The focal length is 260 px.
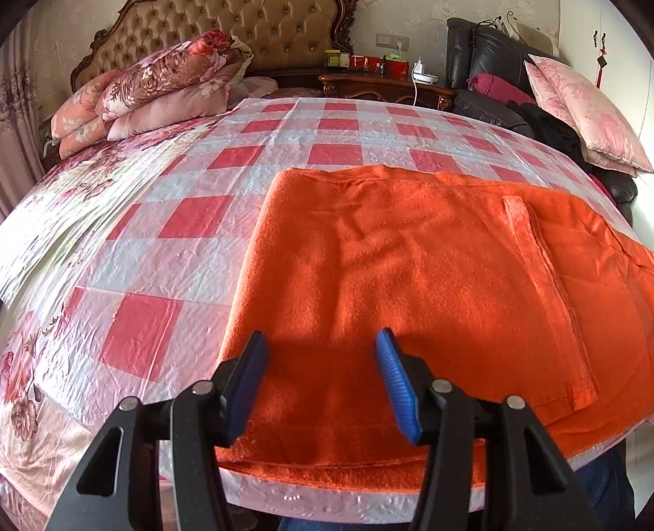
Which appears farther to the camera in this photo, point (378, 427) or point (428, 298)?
point (428, 298)

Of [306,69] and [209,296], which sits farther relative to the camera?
[306,69]

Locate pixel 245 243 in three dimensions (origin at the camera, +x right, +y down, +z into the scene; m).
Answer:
(-0.058, -0.016, 0.180)

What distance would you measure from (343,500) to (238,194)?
234mm

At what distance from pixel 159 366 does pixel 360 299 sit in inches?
4.72

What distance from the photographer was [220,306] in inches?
5.77

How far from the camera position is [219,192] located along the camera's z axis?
22.6 cm

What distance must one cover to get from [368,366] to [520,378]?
3.44 inches

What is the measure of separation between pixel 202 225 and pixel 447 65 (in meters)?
1.451

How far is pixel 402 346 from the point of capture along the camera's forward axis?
0.118 metres

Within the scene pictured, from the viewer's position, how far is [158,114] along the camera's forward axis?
78.6 centimetres

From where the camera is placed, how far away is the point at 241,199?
21.6 cm

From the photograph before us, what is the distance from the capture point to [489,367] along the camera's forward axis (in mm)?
110

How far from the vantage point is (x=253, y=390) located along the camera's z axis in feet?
0.284

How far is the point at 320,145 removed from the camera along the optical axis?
29.0 cm

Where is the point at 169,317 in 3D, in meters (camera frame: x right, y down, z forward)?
(-0.098, 0.032, 0.140)

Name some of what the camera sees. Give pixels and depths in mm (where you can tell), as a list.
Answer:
- nightstand [383, 86]: 871 mm
- red-and-white checked sheet [238, 159]: 273 mm
- tufted headboard [247, 26]

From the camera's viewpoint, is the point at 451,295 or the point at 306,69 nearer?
the point at 451,295
